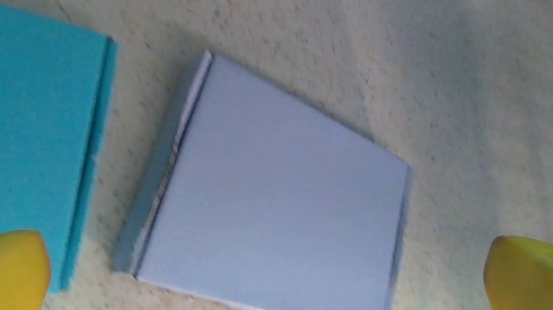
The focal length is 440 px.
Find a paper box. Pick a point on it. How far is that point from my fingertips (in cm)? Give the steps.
Where the fingertips would meet: pixel (265, 258), depth ≈ 9.3 cm
Paper box: pixel (270, 218), depth ≈ 27.0 cm
Forward = object depth - fingertip depth = 27.0 - 9.3 = 17.7 cm
Right of the fingertips ≈ 0.5 cm
Down from the fingertips ≈ 4.0 cm
Total distance = √(forward² + right² + down²) = √(17.7² + 0.5² + 4.0²) = 18.2 cm
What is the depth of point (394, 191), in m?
0.34
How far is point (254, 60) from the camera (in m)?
0.32
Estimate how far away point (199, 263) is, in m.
0.24
